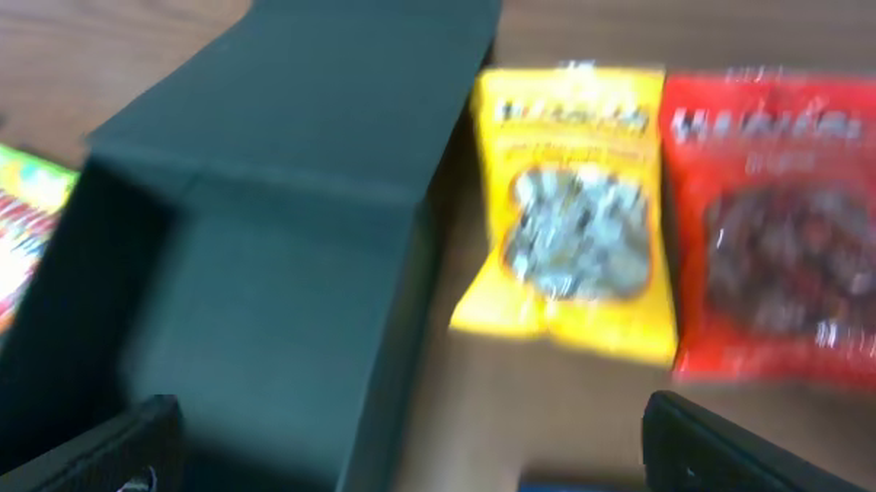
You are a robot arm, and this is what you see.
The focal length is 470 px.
Distance from the end of the fingers to the red snack pouch near (780, 230), please.
A: 0.232 m
B: 0.467 m
A: 0.232 m
How far off are the gripper fingertips from the yellow snack pouch near (572, 217)?
A: 0.371 m
B: 0.188 m
B: 0.188 m
